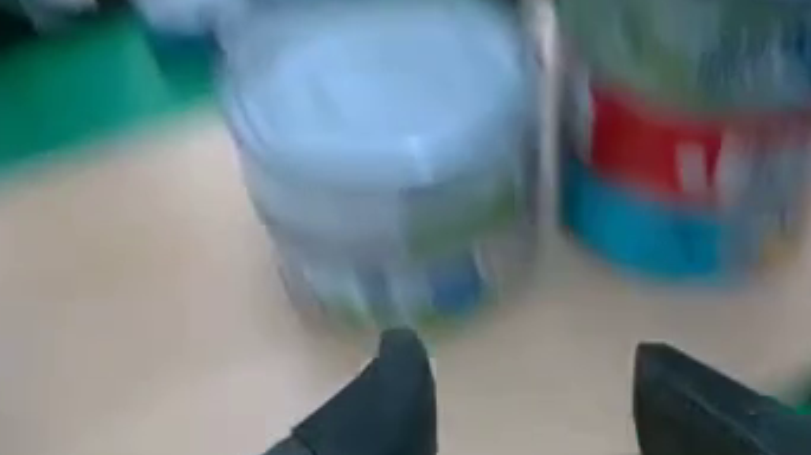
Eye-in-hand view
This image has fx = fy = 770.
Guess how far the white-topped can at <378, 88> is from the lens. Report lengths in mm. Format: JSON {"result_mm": 198}
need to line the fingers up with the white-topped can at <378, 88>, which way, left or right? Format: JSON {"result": "left"}
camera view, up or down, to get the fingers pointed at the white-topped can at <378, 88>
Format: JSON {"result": "up"}
